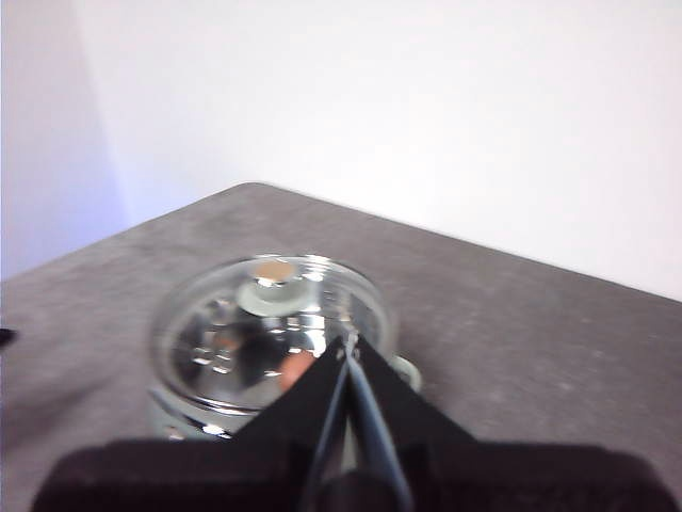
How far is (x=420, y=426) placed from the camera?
0.272ft

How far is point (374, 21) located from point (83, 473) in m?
0.890

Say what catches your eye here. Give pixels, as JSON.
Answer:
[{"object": "egg", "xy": [301, 368]}]

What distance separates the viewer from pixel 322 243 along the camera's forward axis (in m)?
0.902

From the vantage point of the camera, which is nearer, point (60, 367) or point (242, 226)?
point (60, 367)

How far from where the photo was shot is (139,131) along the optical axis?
1367 millimetres

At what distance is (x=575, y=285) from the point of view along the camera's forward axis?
76.9 cm

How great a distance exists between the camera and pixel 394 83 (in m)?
0.859

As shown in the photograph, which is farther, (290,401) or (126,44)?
(126,44)

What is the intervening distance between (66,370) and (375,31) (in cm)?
70.9

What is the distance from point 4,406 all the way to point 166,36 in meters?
0.899

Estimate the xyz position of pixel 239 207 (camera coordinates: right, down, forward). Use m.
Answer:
(-0.241, -0.103, 1.048)

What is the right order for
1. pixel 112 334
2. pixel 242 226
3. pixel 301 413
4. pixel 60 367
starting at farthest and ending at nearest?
pixel 242 226
pixel 112 334
pixel 60 367
pixel 301 413

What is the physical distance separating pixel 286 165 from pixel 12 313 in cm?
60.1

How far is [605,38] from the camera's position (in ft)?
2.127

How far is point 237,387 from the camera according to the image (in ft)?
1.800

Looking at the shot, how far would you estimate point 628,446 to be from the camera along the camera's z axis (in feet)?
1.671

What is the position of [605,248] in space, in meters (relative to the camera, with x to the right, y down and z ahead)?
(0.407, -0.010, 0.767)
